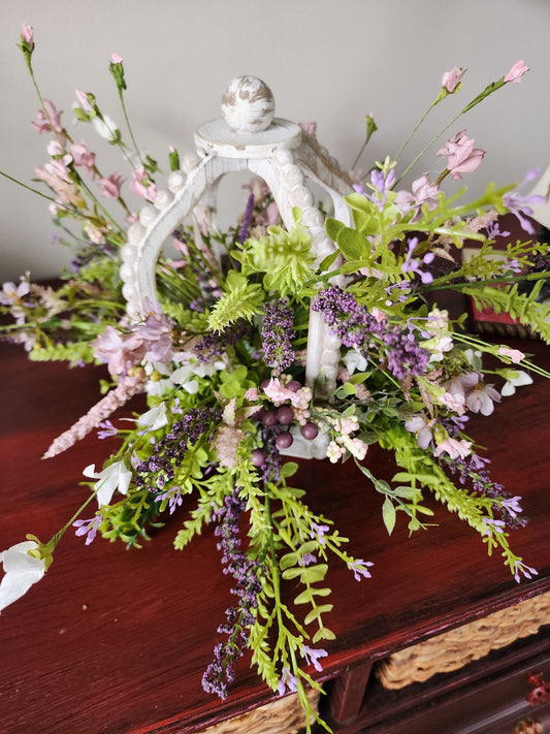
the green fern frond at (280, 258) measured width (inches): 1.9
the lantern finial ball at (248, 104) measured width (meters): 0.037
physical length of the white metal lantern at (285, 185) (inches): 10.1
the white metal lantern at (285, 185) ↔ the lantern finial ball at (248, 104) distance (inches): 2.3
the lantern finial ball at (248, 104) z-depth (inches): 17.0
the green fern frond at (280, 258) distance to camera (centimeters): 38.1
